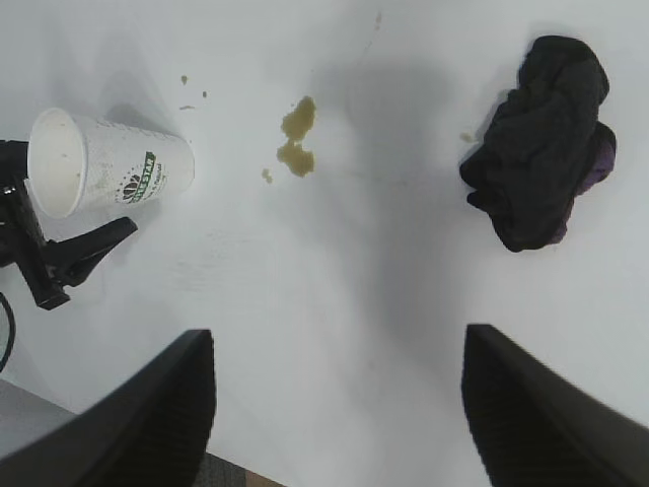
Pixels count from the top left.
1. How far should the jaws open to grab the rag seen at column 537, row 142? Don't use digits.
seven centimetres
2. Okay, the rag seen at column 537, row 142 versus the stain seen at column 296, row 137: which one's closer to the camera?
the rag
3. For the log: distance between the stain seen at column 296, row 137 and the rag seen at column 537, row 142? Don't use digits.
twenty centimetres
